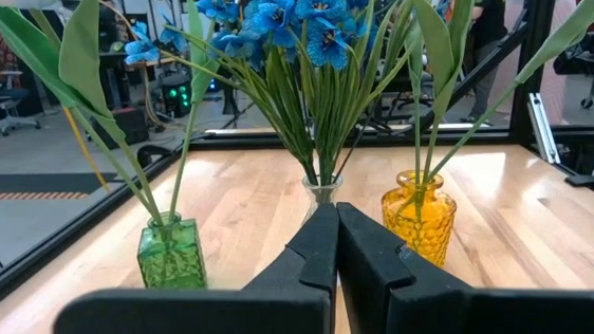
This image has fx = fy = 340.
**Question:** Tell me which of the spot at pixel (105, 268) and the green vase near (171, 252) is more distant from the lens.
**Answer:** spot at pixel (105, 268)

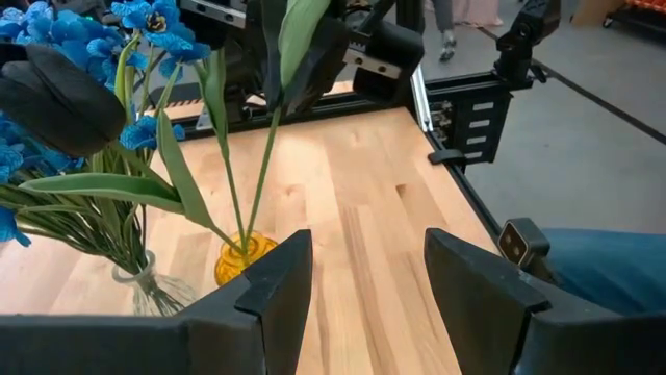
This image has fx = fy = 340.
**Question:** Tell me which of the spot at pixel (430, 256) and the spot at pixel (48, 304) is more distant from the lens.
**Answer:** spot at pixel (48, 304)

